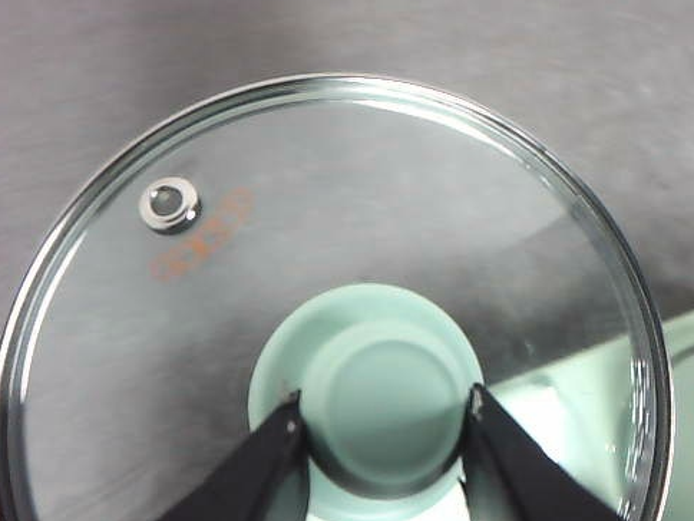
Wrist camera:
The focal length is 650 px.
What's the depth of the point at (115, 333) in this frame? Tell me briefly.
About 15.1 inches from the camera.
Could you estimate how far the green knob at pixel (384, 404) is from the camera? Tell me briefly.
I'd say 4.3 inches.
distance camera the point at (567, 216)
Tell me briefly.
Maybe 6.2 inches.
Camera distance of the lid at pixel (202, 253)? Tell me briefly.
Around 15.8 inches.
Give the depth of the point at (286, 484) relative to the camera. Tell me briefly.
4.0 inches, roughly.
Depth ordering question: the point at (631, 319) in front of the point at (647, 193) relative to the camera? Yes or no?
Yes
